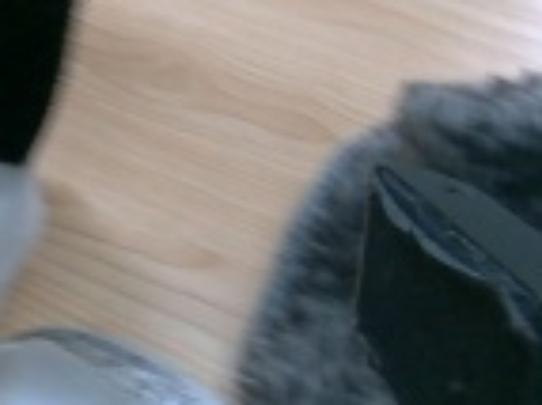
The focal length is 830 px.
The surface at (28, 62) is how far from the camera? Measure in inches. 6.5 inches
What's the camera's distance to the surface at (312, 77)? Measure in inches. 11.2 inches
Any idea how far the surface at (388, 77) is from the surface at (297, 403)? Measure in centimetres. 12.5 centimetres
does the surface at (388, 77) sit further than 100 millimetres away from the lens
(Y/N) Y
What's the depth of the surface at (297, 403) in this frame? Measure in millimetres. 206 millimetres
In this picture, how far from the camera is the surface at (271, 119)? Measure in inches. 10.7 inches
